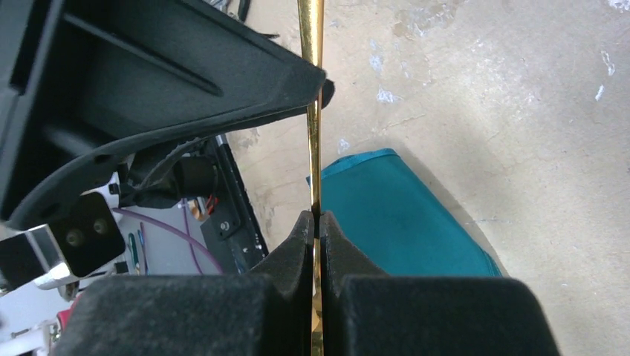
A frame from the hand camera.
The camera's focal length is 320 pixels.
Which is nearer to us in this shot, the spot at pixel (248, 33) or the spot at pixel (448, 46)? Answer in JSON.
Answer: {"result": "spot at pixel (248, 33)"}
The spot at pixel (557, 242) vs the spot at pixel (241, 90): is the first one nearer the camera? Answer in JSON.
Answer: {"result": false}
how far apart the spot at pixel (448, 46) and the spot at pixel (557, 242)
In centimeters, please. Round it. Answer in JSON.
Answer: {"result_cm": 18}
